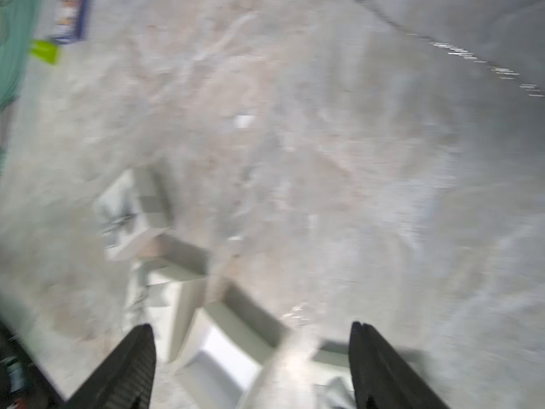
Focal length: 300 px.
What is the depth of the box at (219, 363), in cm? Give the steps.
Physical size ≈ 8.7 cm
Endpoints: (199, 408), (240, 319)
Size in the image = √((240 - 199)² + (408 - 319)²) = 98 px
Depth = focal length · physical size / size in the image = 300 · 8.7 / 98 = 26.6 cm
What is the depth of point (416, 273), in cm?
21.7
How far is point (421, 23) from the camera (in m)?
0.24
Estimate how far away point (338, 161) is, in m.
0.26
